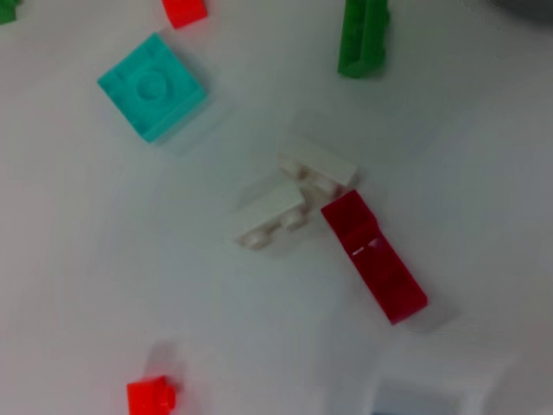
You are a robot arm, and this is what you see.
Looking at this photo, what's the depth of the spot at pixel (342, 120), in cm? That's 21 centimeters.
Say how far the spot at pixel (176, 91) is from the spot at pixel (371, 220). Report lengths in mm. It comes to 95 millimeters.
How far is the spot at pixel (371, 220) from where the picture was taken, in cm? Depth: 19 centimeters.
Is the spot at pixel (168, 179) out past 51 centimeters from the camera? no
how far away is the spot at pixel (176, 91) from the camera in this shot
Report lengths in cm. It's about 21 centimeters away.
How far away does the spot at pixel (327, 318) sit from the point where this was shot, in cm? It's 20 centimeters away.
